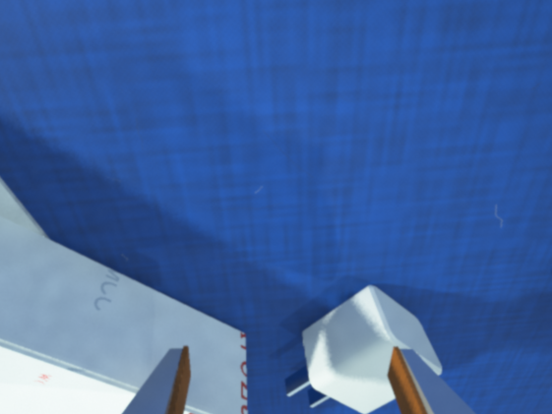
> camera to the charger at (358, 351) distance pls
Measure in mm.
Close to 118 mm.
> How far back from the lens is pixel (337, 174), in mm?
Depth: 107 mm.
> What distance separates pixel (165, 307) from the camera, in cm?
12.2 cm.
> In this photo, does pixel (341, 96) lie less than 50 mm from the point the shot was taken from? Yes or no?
no
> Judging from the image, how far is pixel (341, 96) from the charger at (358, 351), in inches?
Best guess: 3.0 in.
